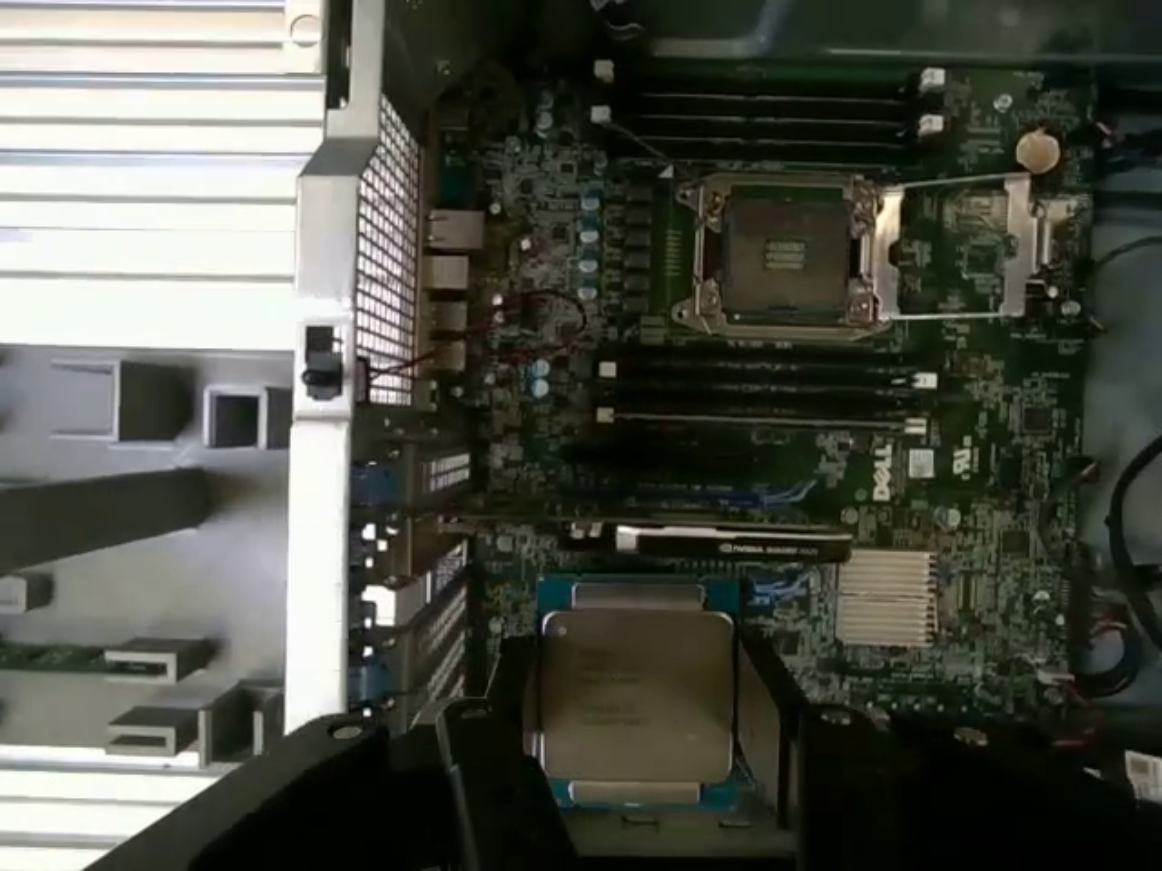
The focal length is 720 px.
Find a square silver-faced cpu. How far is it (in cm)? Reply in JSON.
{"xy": [636, 681], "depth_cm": 15.8}
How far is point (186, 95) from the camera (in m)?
0.367
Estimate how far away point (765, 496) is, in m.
0.338
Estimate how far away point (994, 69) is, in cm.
33.1
